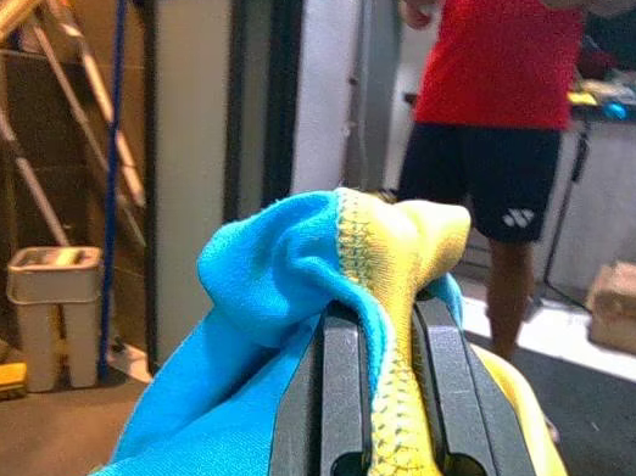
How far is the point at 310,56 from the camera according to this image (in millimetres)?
1030

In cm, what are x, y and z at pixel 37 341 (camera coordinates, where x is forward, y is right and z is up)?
(116.8, -66.5, -24.5)

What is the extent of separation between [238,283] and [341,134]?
3.689ft

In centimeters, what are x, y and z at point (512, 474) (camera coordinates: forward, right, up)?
(6.5, 2.5, -3.1)

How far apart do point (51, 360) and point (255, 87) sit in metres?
0.82

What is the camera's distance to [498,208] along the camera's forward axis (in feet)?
3.54

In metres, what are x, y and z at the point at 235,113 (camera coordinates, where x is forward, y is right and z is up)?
(0.910, -0.152, 0.229)

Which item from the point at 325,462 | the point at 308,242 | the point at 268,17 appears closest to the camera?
the point at 325,462

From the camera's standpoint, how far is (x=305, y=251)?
0.10 metres

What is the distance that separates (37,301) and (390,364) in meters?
1.25

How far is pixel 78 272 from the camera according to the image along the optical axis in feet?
3.75

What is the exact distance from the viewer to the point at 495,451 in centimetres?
6.7

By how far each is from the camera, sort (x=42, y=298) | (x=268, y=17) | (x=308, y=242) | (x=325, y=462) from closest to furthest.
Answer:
(x=325, y=462) < (x=308, y=242) < (x=268, y=17) < (x=42, y=298)

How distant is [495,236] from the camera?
1103 millimetres

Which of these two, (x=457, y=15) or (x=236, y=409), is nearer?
(x=236, y=409)

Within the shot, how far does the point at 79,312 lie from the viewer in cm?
117.5

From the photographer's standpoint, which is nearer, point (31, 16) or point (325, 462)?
point (325, 462)

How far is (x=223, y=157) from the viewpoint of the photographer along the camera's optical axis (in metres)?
0.95

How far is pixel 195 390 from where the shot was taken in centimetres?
12.1

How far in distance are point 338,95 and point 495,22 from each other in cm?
36.7

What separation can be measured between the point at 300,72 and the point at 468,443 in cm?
101.4

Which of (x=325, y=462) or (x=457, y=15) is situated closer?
(x=325, y=462)
